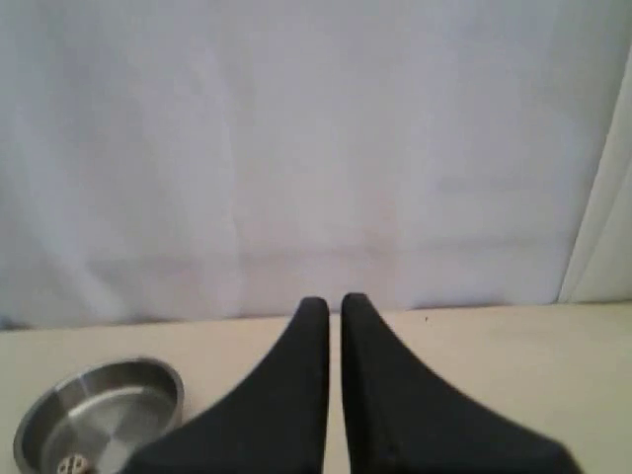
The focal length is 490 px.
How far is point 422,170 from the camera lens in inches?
24.98

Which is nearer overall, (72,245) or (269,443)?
(269,443)

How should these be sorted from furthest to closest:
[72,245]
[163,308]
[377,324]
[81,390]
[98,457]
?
[163,308] → [72,245] → [81,390] → [98,457] → [377,324]

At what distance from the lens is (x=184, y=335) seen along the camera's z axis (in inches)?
28.84

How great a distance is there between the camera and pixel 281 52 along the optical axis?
0.57 meters

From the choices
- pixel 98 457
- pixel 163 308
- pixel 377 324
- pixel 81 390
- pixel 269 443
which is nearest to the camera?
pixel 269 443

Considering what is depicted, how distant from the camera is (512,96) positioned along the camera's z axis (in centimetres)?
58.8

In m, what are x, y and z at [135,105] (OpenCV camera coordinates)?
(-0.221, -0.139, 0.602)

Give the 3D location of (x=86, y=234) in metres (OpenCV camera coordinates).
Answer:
(-0.324, 0.024, 0.694)

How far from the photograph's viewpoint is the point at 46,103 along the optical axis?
603 millimetres

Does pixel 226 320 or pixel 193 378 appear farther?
pixel 226 320

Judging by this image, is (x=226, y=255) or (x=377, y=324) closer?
(x=377, y=324)

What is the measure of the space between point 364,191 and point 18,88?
0.45 meters

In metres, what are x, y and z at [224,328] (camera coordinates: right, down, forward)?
(-0.137, 0.168, 0.739)

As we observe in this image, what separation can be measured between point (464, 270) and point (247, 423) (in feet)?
2.25

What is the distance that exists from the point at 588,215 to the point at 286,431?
2.290 feet

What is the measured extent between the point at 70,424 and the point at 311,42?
0.54m

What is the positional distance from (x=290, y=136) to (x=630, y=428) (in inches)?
19.85

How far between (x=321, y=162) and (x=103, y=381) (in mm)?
396

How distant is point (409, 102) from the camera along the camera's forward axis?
1.945ft

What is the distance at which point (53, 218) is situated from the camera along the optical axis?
0.68 metres

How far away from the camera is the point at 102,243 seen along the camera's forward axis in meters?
0.70

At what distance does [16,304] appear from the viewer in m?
0.76
